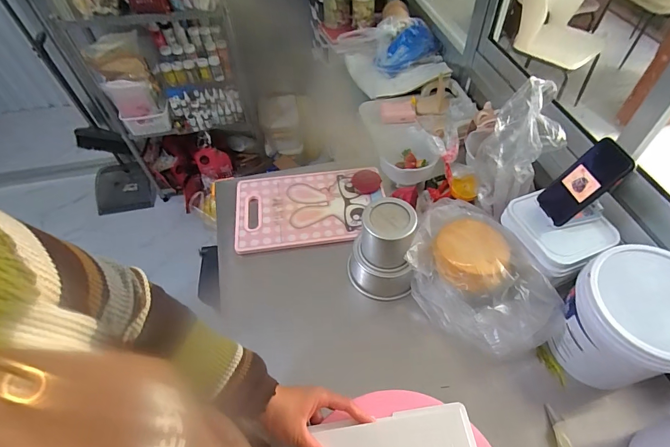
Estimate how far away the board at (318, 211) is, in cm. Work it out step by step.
Edges: (235, 214), (385, 195)
Physical size: about 36.5 cm
Size in pixels = sqrt((385 - 235)^2 + (214 - 195)^2) = 151 px
Focal length: about 360 px
Distance from the camera = focal length * physical size / size in pixels = 360 * 36.5 / 151 = 87.0 cm
